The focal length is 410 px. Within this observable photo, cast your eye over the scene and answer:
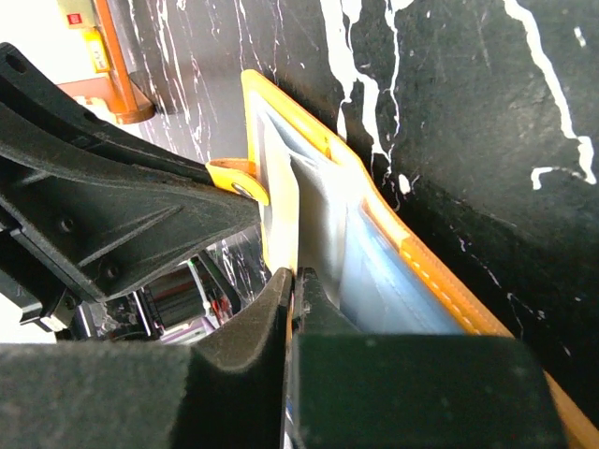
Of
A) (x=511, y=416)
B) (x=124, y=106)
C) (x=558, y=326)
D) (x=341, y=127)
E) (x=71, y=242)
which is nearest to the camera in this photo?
(x=511, y=416)

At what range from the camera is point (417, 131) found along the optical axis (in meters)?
0.086

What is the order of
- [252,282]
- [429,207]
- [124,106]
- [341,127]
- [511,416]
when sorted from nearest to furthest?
[511,416] → [429,207] → [341,127] → [252,282] → [124,106]

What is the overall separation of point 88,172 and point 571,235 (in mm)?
153

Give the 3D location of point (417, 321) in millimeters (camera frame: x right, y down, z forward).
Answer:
(26, 21, 86)

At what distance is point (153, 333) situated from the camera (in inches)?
15.69

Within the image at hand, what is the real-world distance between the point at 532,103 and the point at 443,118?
19 millimetres

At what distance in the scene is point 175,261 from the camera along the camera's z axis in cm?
18.3

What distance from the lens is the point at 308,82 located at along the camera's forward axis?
0.398 ft

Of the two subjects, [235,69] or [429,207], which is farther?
[235,69]

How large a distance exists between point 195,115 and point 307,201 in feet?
0.557

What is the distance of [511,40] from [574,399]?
0.210 feet

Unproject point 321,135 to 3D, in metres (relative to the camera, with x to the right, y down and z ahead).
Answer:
(0.006, -0.025, 0.114)

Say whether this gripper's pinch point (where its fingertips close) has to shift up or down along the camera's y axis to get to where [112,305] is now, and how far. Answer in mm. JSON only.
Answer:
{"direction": "down", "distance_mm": 55}

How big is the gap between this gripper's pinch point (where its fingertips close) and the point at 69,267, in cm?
9.1

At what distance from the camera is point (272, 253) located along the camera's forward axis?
171mm

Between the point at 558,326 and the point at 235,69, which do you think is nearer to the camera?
the point at 558,326

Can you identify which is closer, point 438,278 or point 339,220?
point 438,278

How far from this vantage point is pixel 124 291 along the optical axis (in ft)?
0.598

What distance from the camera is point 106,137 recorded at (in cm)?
17.6

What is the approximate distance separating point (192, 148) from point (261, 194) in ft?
0.539

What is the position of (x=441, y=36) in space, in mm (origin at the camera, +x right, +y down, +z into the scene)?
(26, -34, 73)

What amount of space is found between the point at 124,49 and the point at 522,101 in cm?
50.2

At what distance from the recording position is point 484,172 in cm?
7.4

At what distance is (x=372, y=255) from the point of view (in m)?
0.097

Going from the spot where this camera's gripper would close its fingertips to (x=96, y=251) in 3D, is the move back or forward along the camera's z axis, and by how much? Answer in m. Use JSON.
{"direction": "forward", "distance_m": 0.021}

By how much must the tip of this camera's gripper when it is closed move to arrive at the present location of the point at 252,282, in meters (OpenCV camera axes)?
(-0.030, 0.021, 0.133)
